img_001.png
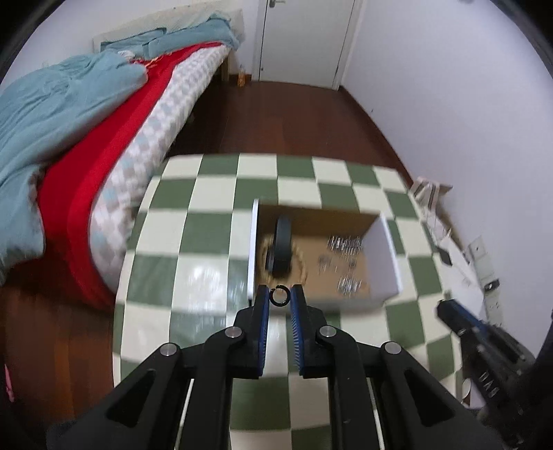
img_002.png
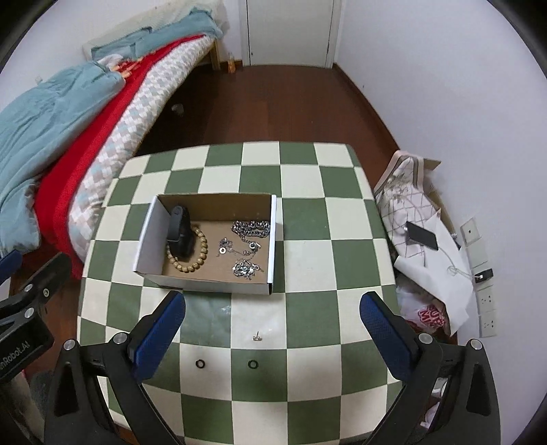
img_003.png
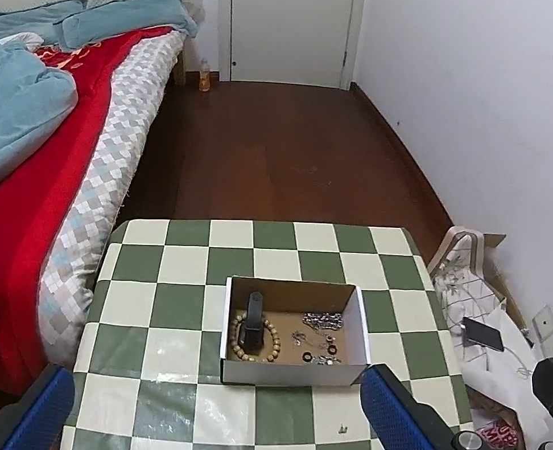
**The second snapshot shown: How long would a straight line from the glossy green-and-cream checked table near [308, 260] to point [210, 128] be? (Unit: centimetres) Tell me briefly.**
110.9 cm

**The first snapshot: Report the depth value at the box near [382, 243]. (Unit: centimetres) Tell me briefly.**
Looks like 26.1 cm.

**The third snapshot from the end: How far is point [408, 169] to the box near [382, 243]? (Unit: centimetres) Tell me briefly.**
Around 110.0 cm, point to point.

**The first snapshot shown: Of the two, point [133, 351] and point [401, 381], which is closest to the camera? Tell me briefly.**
That would be point [401, 381].

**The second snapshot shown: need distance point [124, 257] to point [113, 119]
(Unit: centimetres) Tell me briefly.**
Estimated: 49.3 cm.

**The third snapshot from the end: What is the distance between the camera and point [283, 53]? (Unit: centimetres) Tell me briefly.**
Estimated at 145.7 cm.

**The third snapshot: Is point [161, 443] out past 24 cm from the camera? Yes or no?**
yes

